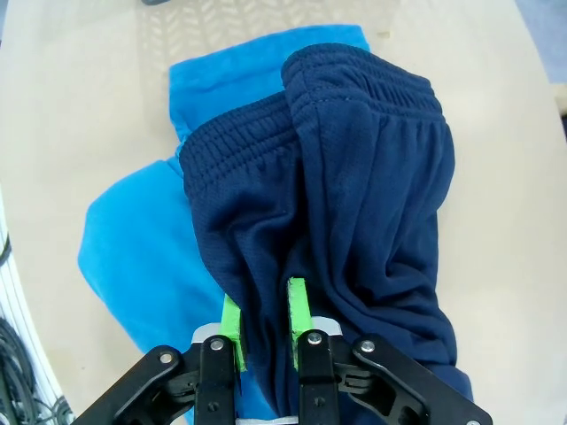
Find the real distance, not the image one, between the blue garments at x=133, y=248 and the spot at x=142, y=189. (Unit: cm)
4 cm.
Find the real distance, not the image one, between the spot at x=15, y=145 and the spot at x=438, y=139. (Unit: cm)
38 cm.
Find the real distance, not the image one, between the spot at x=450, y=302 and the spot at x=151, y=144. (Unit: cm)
28 cm.
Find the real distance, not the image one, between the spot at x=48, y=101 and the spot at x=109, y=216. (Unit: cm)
18 cm.
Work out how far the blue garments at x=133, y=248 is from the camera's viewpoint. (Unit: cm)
18 cm.
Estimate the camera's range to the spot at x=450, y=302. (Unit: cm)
25 cm.
